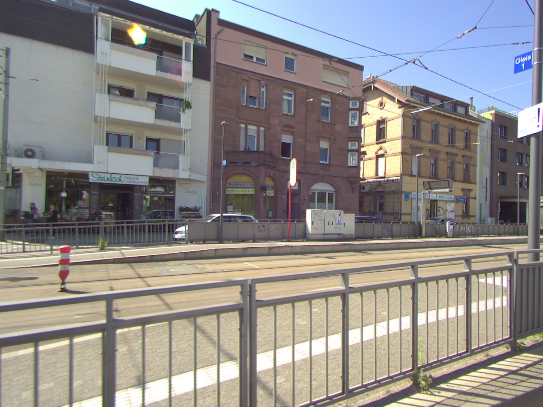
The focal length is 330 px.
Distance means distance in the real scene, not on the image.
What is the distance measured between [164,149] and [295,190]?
34.3 feet

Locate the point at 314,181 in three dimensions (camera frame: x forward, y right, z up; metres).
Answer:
(27.96, 3.63, 1.74)

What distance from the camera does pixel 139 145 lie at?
21.3m

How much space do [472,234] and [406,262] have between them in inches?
598

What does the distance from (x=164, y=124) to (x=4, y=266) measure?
1321 centimetres

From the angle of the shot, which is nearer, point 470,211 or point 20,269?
point 20,269

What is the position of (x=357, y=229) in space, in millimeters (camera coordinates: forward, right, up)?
(17351, 4499, -1331)

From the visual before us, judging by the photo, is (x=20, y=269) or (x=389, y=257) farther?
(x=389, y=257)

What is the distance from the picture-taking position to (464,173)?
3911cm

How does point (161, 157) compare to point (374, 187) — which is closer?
point (161, 157)

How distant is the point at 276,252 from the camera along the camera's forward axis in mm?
12243

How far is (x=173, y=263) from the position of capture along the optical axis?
992 cm

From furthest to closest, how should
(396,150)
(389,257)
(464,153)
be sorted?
(464,153) → (396,150) → (389,257)

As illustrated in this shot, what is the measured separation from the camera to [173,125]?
20626 mm

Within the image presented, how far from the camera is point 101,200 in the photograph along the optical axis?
2019 cm

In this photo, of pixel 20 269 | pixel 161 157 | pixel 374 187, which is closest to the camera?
pixel 20 269

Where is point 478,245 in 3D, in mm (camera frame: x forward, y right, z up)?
(17830, 11307, -2215)

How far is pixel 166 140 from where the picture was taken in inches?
873

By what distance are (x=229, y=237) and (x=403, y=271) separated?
23.2 feet

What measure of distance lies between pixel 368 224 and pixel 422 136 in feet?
71.5

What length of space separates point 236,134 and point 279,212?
6581mm

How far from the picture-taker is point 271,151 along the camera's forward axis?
2598cm

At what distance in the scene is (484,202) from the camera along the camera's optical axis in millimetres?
41130
